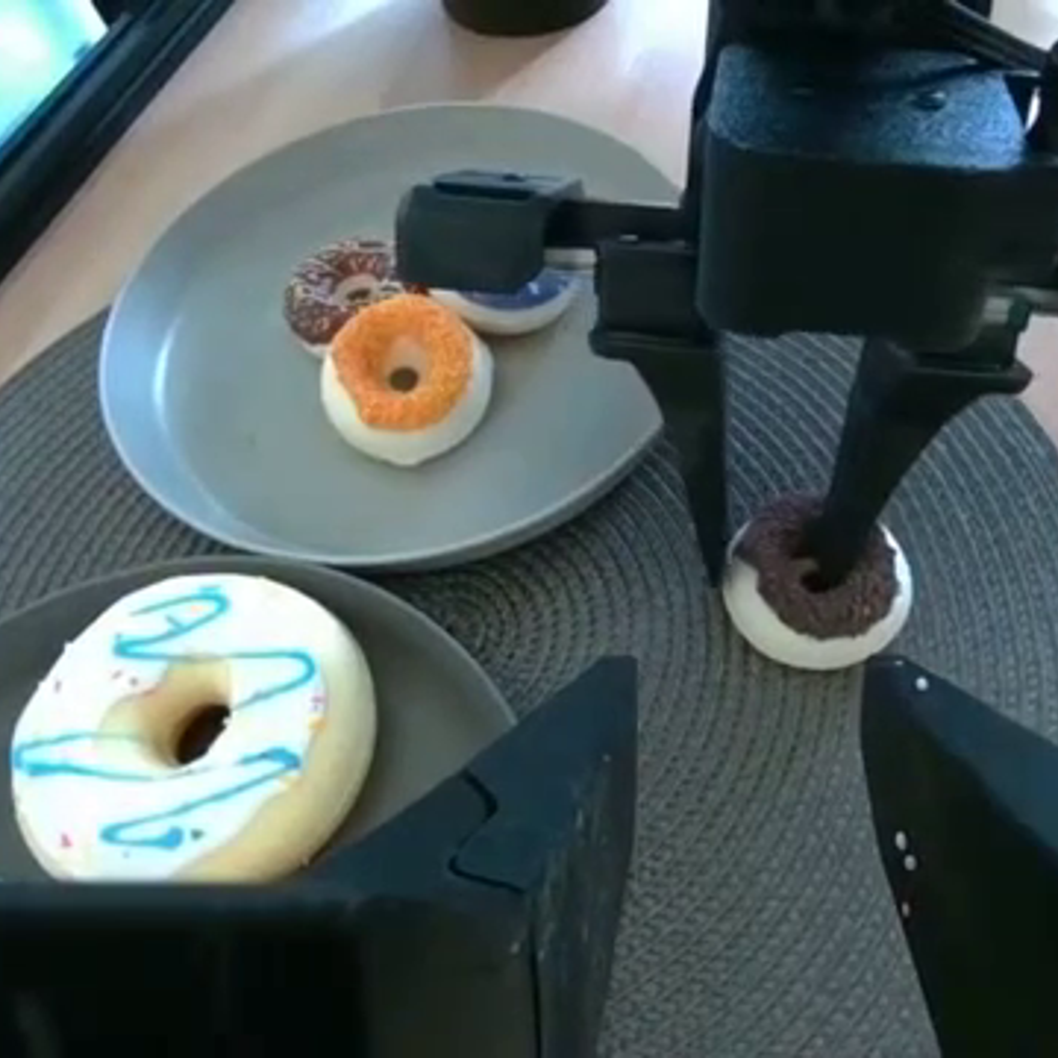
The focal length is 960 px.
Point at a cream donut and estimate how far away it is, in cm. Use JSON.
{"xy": [221, 648], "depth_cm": 22.6}
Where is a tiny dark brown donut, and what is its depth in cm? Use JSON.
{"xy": [827, 615], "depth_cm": 24.4}
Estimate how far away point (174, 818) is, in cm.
20.3
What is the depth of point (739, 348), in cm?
31.3
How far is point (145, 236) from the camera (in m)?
0.36
